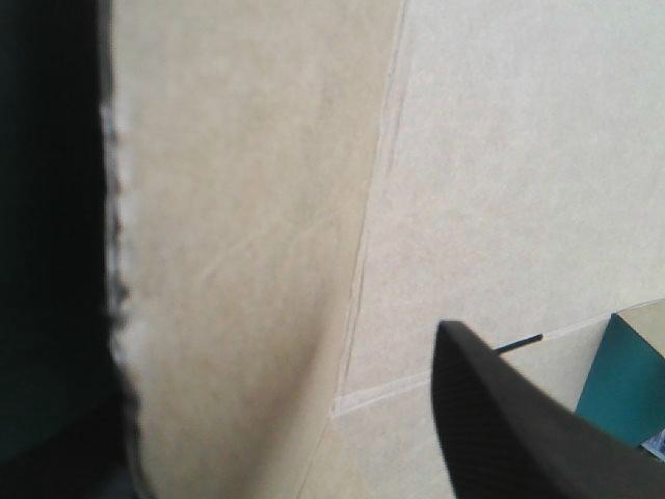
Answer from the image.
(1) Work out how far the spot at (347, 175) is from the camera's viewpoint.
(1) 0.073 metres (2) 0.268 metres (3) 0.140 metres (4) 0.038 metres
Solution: 3
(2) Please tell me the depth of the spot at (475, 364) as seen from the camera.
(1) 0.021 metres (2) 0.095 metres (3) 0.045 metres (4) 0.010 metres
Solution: 2
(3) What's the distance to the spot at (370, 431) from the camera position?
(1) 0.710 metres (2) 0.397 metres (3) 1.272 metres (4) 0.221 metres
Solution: 4
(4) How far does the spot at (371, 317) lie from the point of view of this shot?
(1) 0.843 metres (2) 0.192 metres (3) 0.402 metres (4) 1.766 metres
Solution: 2
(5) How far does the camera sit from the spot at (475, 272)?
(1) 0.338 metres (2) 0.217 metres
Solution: 2
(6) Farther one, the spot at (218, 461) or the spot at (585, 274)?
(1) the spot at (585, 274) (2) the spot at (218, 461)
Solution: 1
